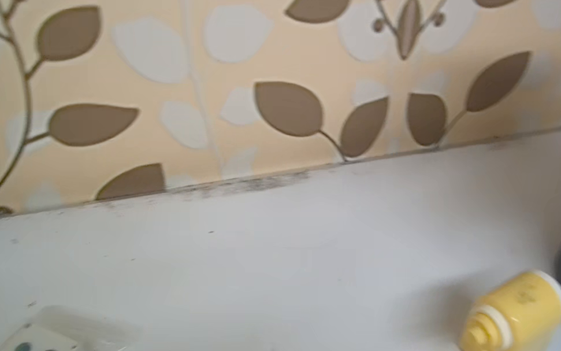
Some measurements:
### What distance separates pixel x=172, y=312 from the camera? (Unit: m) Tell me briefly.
The estimated depth of pixel x=172, y=312 from the camera is 0.395 metres.

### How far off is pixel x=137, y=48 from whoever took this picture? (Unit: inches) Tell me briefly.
The estimated depth of pixel x=137, y=48 from the camera is 19.1 inches.

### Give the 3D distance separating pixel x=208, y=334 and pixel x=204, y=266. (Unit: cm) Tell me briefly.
Going straight from pixel x=208, y=334 to pixel x=204, y=266 covers 8.6 centimetres.

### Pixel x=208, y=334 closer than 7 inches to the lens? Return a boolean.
false

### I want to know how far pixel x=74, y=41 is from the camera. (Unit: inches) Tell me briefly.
Looking through the camera, pixel x=74, y=41 is about 18.7 inches away.

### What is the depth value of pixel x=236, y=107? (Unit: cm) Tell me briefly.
Relative to the camera, pixel x=236, y=107 sits at a depth of 53.4 centimetres.

